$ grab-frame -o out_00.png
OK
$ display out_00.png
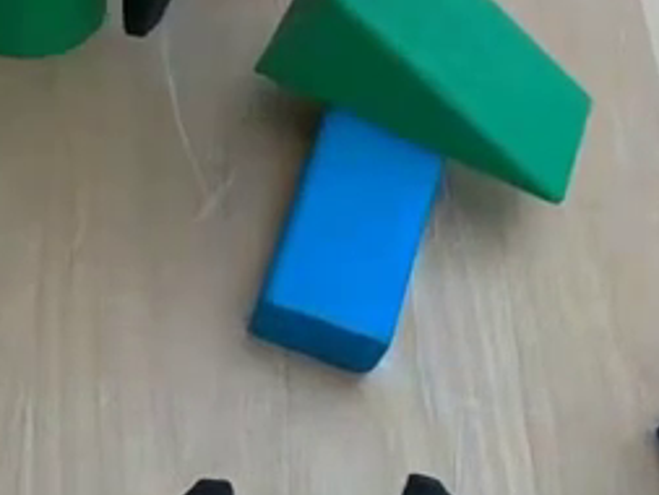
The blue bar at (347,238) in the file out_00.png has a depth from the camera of 15.3cm.
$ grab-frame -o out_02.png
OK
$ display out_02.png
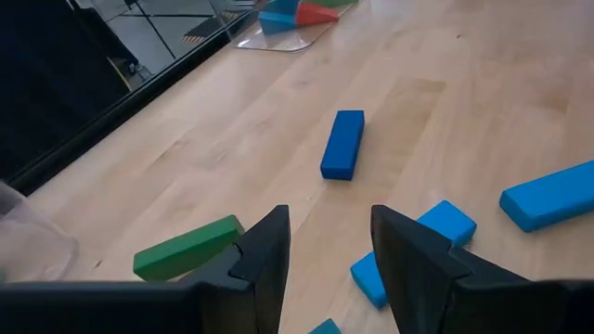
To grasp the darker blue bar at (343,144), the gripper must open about 2.7cm.
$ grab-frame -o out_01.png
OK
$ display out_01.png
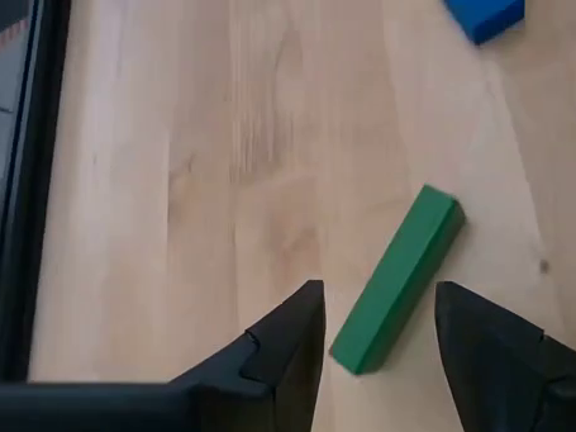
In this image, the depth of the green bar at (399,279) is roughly 15.0cm.
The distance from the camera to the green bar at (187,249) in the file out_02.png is 20.0cm.
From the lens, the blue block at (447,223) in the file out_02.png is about 17.9cm away.
